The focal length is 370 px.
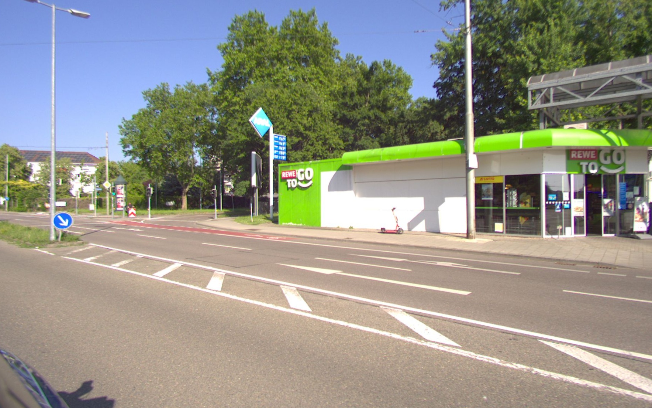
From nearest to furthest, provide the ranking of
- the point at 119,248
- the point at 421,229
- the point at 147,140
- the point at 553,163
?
the point at 119,248 < the point at 553,163 < the point at 421,229 < the point at 147,140

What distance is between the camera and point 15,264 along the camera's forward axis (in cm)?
914

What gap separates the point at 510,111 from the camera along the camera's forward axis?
27.8m

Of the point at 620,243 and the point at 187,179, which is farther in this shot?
the point at 187,179

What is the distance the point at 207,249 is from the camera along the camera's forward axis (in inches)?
486

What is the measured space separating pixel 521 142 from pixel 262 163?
2625 cm

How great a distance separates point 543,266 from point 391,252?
4.33 meters

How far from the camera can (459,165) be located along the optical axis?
52.7 ft

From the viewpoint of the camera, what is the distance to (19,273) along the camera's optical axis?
782 cm

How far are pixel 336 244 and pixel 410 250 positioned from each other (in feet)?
10.3

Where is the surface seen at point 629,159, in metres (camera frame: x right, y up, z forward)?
(11.76, 1.68, 14.23)

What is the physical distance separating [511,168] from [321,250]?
8.40 m

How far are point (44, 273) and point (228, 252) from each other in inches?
175

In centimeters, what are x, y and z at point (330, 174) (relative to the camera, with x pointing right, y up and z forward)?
(23, 160, 2057)

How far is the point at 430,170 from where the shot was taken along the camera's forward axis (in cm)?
1693

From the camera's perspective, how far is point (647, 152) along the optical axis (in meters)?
14.3

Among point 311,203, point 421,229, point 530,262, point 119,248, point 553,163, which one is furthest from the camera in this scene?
point 311,203

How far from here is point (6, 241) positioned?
581 inches

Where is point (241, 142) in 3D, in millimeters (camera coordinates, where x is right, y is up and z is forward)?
(-7735, 5444, 33457)

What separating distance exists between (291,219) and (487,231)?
11459 millimetres

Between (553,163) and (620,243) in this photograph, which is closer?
(620,243)

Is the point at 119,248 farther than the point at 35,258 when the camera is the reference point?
Yes

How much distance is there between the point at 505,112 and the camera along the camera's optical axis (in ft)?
91.7
